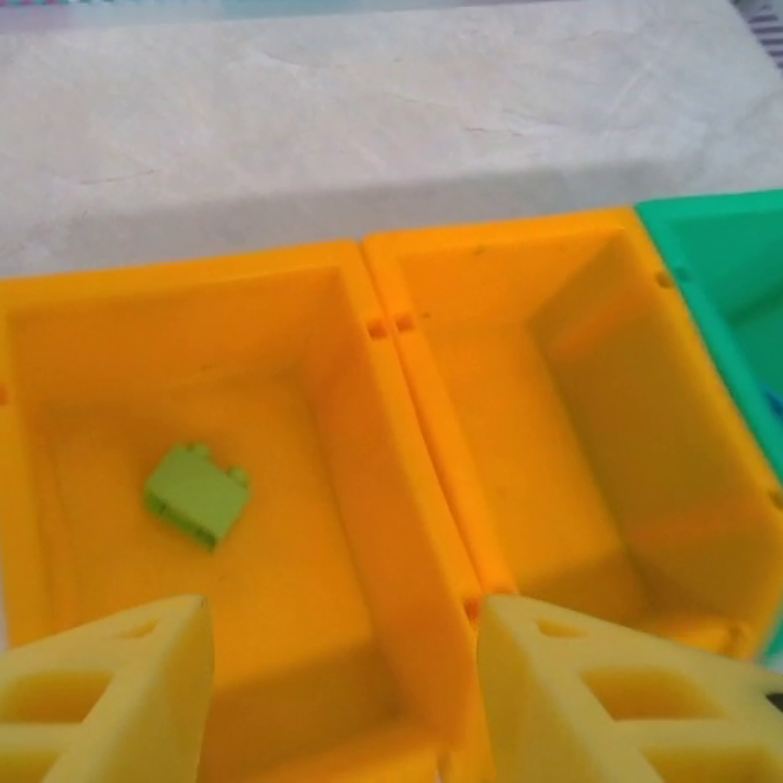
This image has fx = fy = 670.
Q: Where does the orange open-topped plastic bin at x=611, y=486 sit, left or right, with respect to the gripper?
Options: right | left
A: right
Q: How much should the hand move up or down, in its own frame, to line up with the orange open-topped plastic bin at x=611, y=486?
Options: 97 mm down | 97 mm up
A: 97 mm down
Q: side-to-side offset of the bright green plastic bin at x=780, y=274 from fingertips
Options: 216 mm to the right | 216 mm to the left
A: 216 mm to the right
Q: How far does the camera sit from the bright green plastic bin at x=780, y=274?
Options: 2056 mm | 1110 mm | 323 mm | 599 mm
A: 323 mm
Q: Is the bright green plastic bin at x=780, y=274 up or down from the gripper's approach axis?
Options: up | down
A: down
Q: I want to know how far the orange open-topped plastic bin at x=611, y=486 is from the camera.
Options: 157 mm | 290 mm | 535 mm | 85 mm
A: 290 mm
